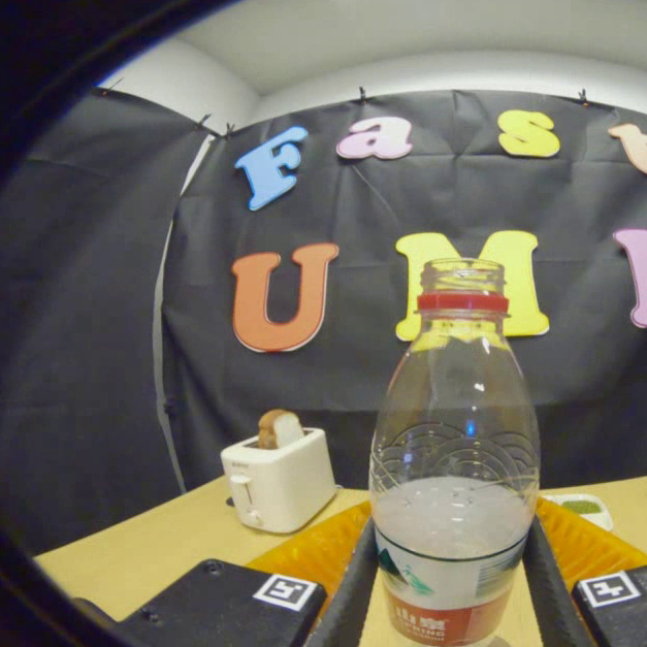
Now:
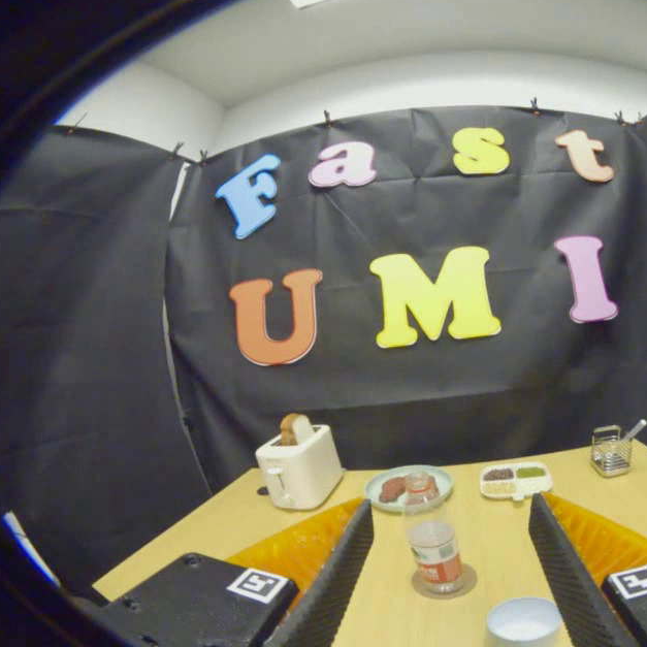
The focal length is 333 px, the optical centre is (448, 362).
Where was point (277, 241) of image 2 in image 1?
[293, 214]
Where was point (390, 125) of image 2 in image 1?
[430, 103]
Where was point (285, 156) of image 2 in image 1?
[313, 129]
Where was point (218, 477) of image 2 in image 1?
[194, 476]
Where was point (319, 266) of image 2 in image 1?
[336, 241]
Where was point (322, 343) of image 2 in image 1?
[329, 329]
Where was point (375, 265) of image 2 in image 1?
[402, 244]
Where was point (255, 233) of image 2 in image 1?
[270, 205]
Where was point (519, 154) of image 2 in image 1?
[570, 141]
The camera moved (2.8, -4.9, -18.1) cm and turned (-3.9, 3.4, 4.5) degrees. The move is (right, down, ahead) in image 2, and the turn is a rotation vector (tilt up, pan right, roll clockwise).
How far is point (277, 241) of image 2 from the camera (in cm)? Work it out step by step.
In image 1: (293, 214)
Lens distortion: too large to triangulate
Estimated depth: about 87.7 cm
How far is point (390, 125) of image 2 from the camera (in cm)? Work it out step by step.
In image 1: (430, 103)
Lens distortion: too large to triangulate
Estimated depth: about 86.6 cm
